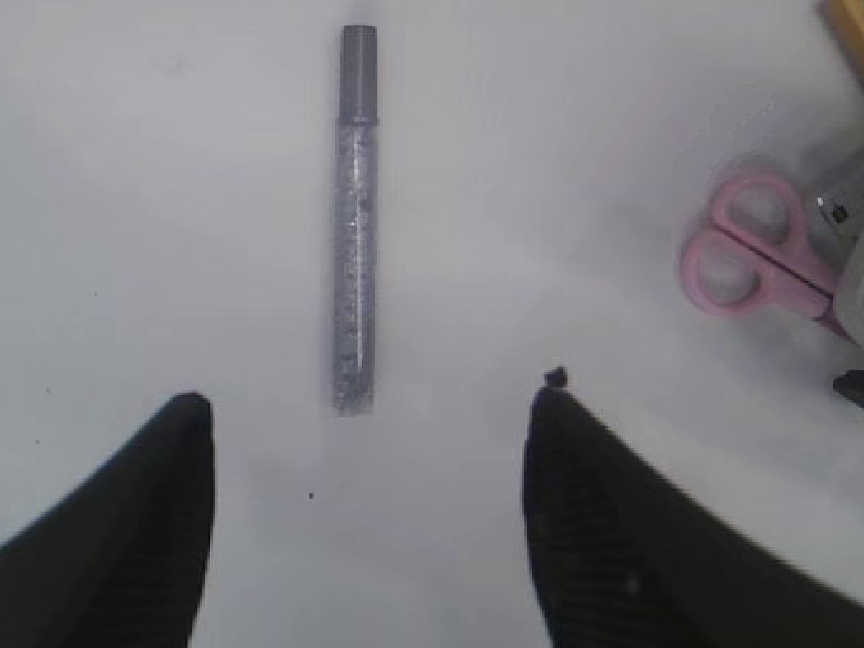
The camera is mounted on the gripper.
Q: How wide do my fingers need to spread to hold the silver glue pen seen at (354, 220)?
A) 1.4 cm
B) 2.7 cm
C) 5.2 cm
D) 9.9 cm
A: A)
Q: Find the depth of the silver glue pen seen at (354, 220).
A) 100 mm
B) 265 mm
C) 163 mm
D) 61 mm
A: B)
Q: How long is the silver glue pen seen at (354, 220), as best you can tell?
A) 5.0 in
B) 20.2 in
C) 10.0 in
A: A)
